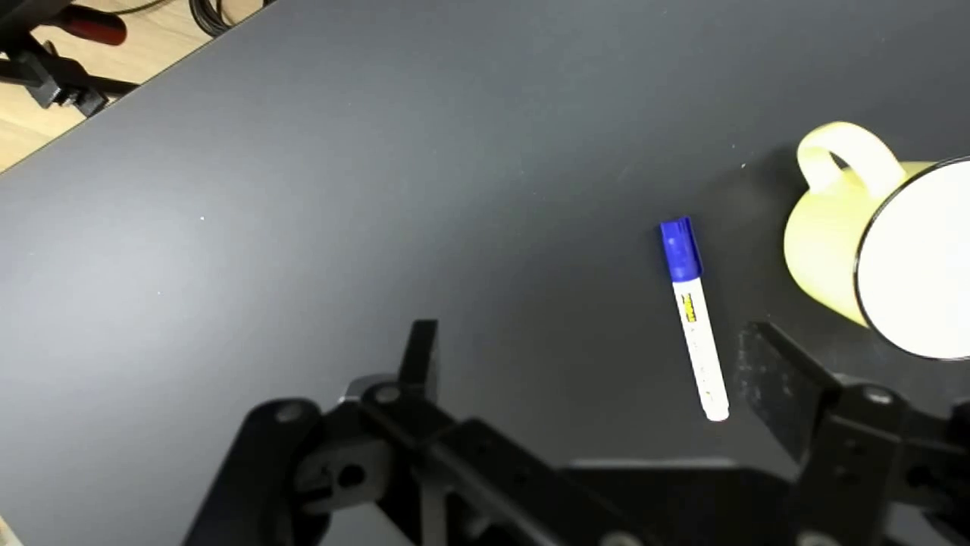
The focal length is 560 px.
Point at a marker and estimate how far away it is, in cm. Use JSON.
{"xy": [696, 322], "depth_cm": 33.8}
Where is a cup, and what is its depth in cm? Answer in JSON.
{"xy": [883, 249], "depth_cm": 25.0}
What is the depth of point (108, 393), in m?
0.383
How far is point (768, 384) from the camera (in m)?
0.143
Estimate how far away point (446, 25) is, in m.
0.322
